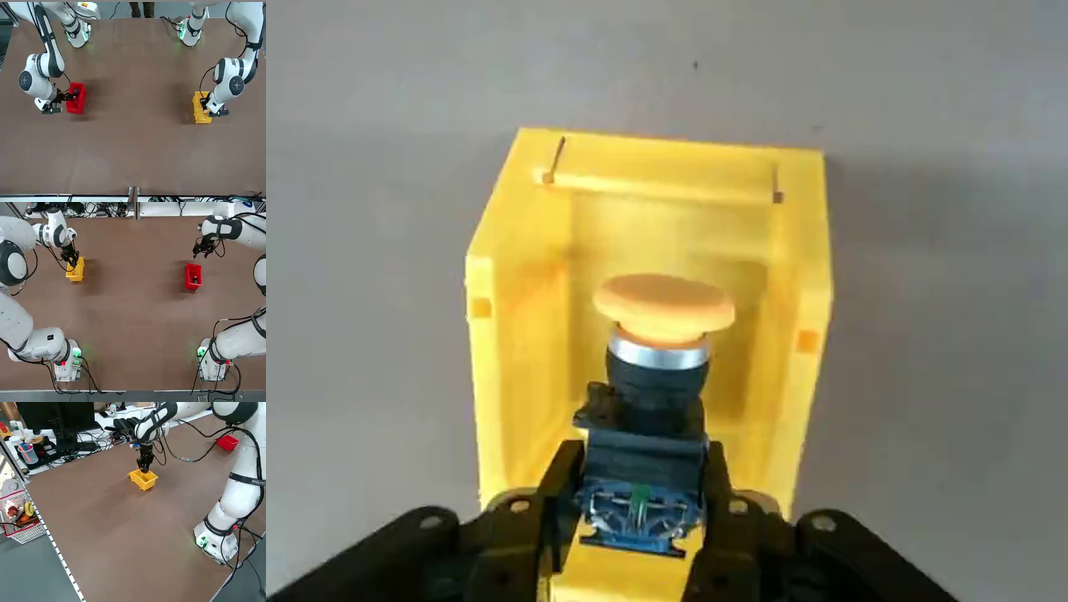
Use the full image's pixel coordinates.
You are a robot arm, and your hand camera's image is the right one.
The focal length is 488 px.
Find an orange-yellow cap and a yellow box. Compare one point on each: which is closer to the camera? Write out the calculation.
Orange-yellow cap: pixel (661, 309), depth ≈ 12.0 cm
Yellow box: pixel (517, 326), depth ≈ 17.1 cm
Compare the depths: 12.0 < 17.1
Closer: orange-yellow cap
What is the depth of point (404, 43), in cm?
19.6
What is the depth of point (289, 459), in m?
0.277
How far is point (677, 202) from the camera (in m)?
0.207
